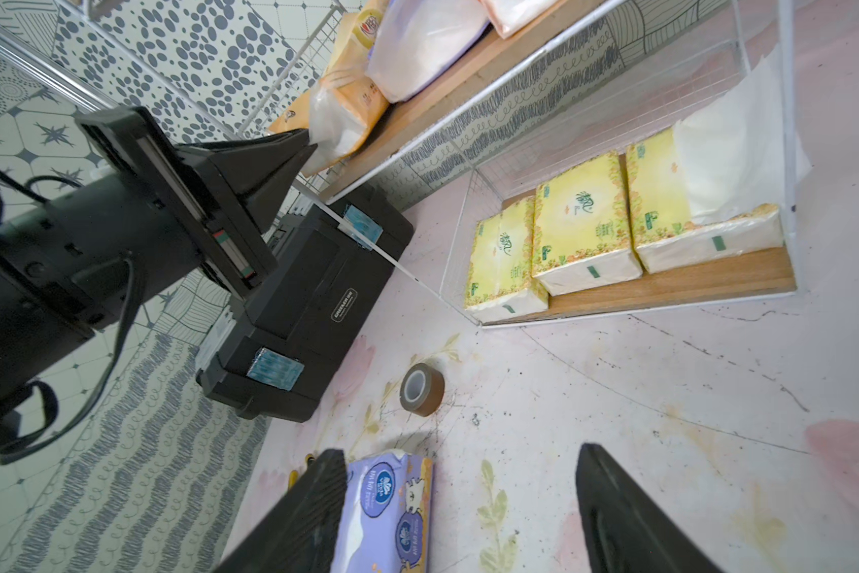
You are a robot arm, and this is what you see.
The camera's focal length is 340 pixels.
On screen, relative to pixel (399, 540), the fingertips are higher.
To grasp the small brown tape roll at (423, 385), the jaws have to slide left.
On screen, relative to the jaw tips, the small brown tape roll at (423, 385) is higher.
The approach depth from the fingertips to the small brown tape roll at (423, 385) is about 25.7 cm.
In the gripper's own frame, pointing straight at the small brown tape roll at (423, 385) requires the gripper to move down.
